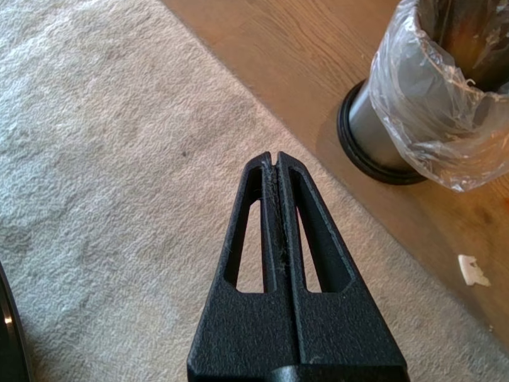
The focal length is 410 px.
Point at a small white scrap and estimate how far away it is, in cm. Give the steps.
Pixel: (472, 269)
Endpoints: (464, 255), (479, 284)
Size in the image = sqrt((479 - 464)^2 + (284 - 255)^2) = 33 px
Physical size: about 5.8 cm
Distance from the camera = focal length * physical size / size in the image = 410 * 5.8 / 33 = 72.1 cm
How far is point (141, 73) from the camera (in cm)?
84.7
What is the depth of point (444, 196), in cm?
78.9
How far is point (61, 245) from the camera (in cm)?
72.8
